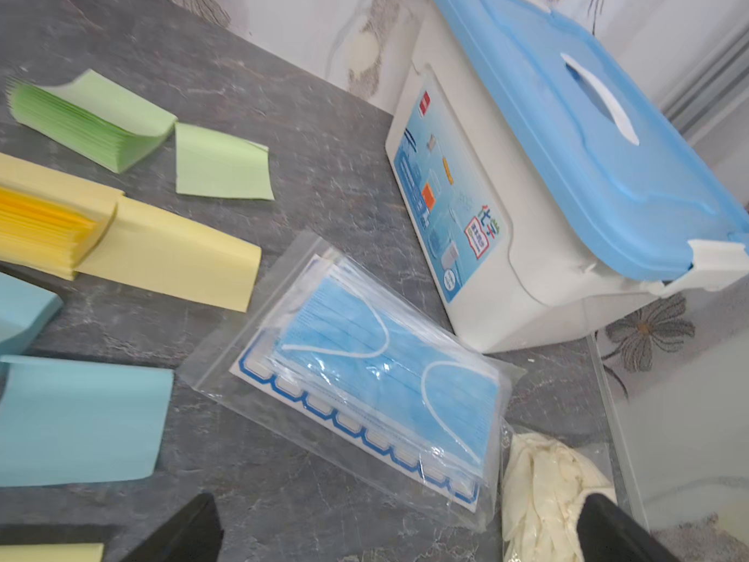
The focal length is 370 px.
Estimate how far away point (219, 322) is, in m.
0.282
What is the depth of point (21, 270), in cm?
24.3
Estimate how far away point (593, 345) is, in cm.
47.5
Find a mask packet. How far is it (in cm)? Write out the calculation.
Location: (374, 379)
Endpoints: (249, 308), (501, 451)
Span in pixels = √((501 − 249)² + (451 − 308)²) = 290 px
Physical span ≈ 23.4 cm
Depth = focal length × physical span / span in pixels = 370 × 23.4 / 290 = 29.9 cm
